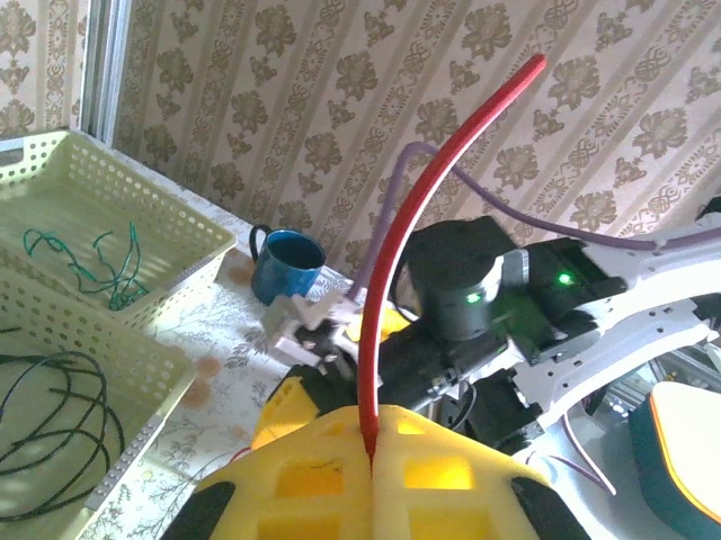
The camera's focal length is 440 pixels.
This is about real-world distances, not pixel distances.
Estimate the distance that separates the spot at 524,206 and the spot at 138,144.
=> 70 cm.
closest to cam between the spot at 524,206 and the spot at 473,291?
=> The spot at 473,291.
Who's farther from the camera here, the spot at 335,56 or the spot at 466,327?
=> The spot at 335,56.
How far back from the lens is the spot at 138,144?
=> 81 cm.
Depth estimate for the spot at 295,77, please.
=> 68 cm.
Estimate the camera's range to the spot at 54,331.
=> 41 cm.
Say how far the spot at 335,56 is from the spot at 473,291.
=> 53 cm.
